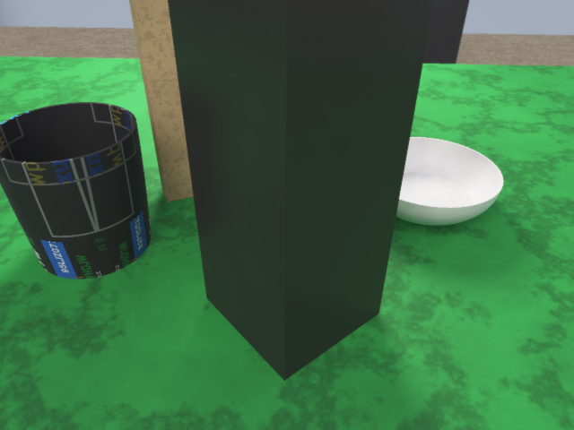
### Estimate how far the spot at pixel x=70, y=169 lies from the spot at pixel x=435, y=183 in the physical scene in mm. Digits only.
313

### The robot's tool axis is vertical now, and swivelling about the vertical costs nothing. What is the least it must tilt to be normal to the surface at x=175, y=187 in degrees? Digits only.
90

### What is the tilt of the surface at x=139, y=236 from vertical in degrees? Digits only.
4

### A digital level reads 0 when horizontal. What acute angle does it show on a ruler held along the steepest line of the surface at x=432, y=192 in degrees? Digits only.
0

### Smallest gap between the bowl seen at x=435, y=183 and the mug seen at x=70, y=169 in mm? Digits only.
176

